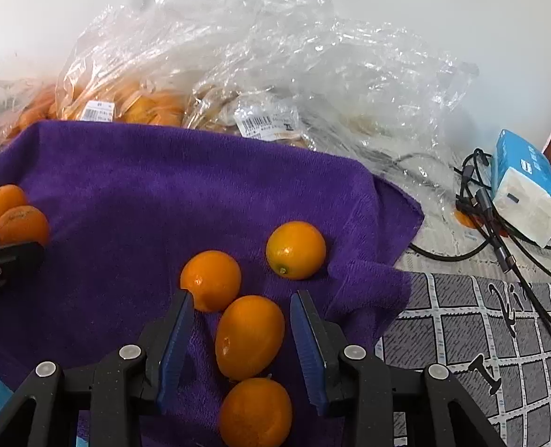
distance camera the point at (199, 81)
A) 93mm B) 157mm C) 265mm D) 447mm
C) 265mm
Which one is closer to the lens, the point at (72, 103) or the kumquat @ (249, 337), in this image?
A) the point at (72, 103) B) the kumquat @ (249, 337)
B) the kumquat @ (249, 337)
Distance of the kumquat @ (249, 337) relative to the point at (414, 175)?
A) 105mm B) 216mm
B) 216mm
